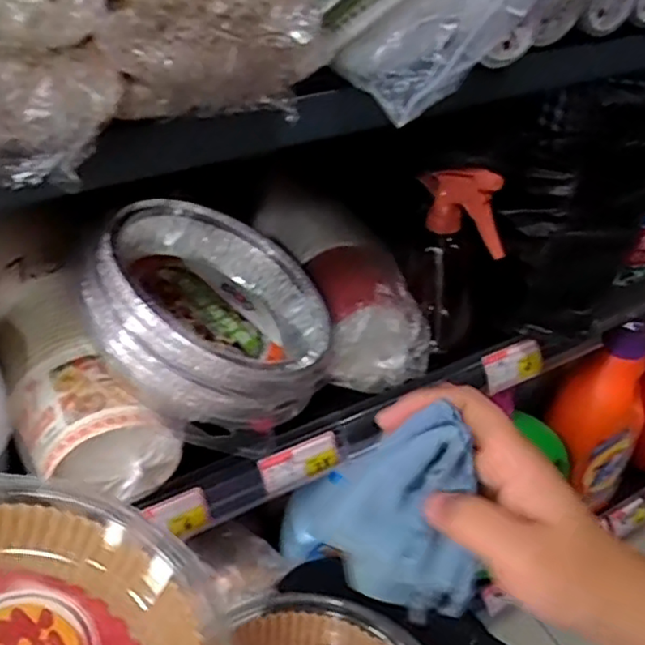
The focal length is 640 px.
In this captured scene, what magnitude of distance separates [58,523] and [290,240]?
1.116ft

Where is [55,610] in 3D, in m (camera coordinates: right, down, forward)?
(-0.144, 0.156, 0.344)

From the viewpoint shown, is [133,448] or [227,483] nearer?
[133,448]

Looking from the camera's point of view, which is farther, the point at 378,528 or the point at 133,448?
the point at 133,448

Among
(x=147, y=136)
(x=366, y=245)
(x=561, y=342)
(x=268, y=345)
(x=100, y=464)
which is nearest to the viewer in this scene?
(x=147, y=136)

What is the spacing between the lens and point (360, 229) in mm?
615

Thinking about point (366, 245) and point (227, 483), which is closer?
point (227, 483)

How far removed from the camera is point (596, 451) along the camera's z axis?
83.3cm

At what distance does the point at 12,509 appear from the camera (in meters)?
0.34

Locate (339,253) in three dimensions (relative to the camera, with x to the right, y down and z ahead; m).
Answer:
(0.016, -0.064, 0.586)

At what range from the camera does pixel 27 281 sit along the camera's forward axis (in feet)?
1.77

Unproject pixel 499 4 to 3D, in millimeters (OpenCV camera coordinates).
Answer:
(103, -186, 372)

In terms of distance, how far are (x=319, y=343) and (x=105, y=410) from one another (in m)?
0.17

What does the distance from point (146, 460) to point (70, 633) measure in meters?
0.14

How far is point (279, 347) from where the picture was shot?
0.53m

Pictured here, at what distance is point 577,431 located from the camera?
867 millimetres

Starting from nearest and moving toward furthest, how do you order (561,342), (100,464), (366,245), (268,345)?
(100,464)
(268,345)
(366,245)
(561,342)

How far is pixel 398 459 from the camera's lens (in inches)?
11.72

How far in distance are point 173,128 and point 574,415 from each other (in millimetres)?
687

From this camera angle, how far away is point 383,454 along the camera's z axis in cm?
30.2

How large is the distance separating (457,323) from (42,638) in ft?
1.44

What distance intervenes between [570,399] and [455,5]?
1.980 feet

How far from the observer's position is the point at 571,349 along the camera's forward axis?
0.67 meters
